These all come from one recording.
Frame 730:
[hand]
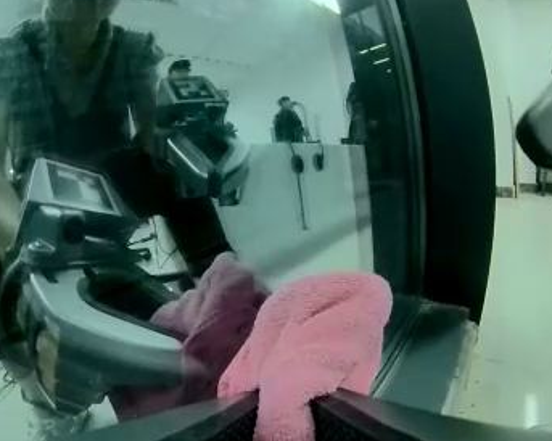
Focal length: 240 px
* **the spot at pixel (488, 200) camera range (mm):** 254
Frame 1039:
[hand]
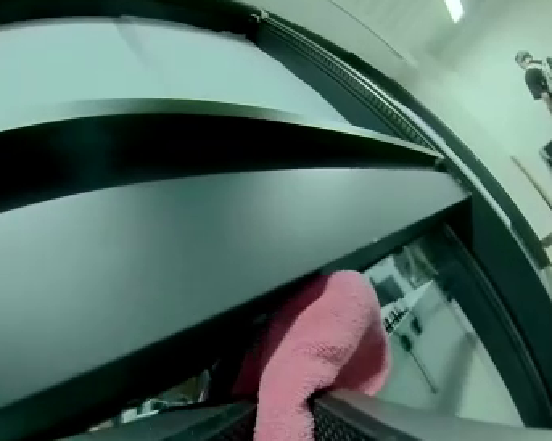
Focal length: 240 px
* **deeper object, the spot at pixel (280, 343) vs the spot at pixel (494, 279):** spot at pixel (494, 279)
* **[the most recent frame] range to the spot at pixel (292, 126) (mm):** 140
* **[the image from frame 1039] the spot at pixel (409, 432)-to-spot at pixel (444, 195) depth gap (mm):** 226
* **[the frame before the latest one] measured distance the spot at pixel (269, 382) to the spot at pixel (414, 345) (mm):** 254
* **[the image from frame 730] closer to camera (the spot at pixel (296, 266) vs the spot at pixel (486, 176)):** spot at pixel (486, 176)
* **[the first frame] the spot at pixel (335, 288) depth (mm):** 103
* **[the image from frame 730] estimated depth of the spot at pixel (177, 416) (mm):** 58
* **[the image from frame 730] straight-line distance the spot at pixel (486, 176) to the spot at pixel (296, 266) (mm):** 841
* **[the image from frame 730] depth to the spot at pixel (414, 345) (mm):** 244
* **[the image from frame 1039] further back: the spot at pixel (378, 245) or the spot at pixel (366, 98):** spot at pixel (366, 98)
